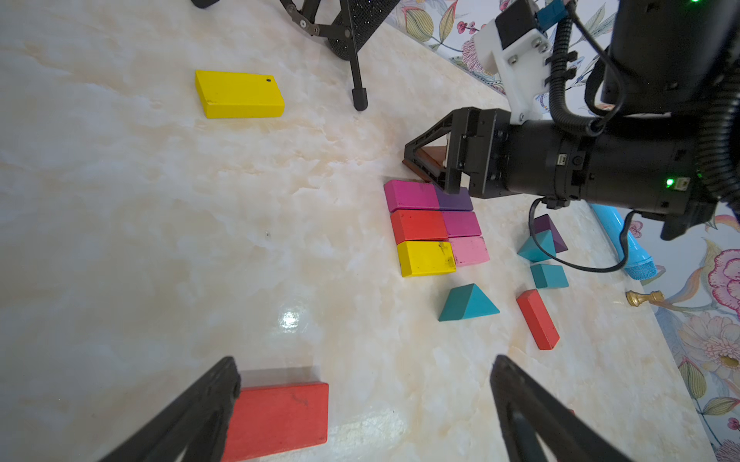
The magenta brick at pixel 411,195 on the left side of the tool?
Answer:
No.
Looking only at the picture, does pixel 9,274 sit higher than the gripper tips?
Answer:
Yes.
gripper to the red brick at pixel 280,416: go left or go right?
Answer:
Left.
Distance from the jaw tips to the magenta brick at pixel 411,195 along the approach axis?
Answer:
18.8 centimeters.
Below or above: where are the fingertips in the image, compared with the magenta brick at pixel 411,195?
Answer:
Below.
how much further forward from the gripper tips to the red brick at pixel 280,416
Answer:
2.4 centimeters.
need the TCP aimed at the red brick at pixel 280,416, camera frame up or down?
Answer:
Down.
